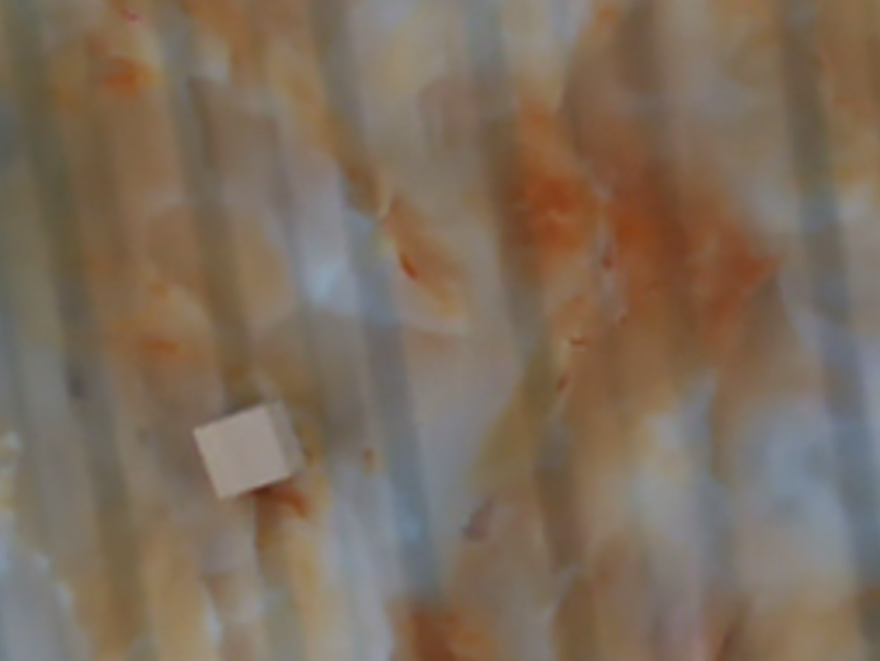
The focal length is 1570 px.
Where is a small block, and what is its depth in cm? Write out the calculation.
Location: (248, 447)
Edge pixels: (205, 467), (293, 434)
Size in pixels = √((293 - 205)² + (467 - 434)²) = 94 px
Actual size ≈ 2.4 cm
Distance from the camera = focal length · actual size / size in pixels = 1570 · 2.4 / 94 = 40.1 cm
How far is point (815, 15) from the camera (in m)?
0.410
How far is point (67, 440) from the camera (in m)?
0.427
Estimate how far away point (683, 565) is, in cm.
42.4
